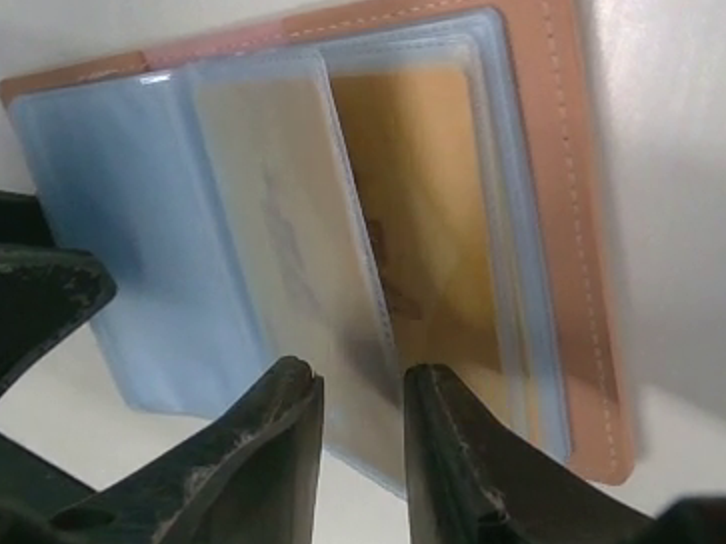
the surface at (635, 133)-the surface at (51, 245) closer to camera = the surface at (635, 133)
real distance the surface at (635, 133) to the surface at (135, 343) = 5.8 inches
the surface at (541, 259) depth value = 5.7 inches
depth to the surface at (253, 203) = 6.7 inches
depth to the surface at (289, 183) = 6.3 inches
the surface at (135, 343) range from camera = 8.7 inches
the surface at (531, 459) camera distance = 3.6 inches
distance from the surface at (51, 245) to the surface at (289, 183) = 3.8 inches
